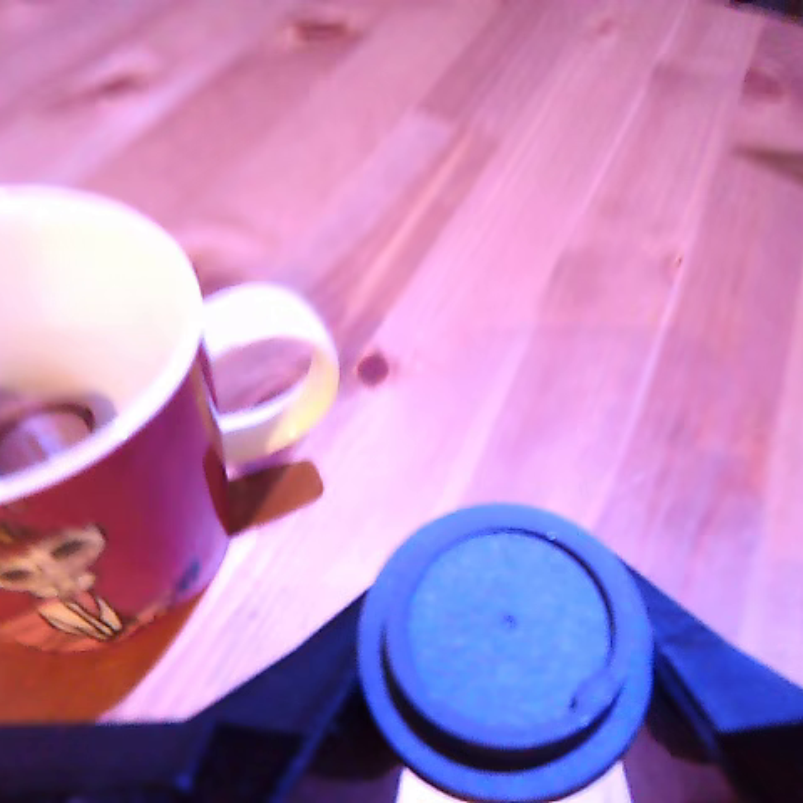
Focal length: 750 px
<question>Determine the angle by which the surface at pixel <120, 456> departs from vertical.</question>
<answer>3°</answer>
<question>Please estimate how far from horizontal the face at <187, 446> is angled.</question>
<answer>85°</answer>
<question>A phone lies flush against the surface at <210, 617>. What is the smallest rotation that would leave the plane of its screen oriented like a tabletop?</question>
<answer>0°</answer>
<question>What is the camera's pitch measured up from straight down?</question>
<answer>38°</answer>
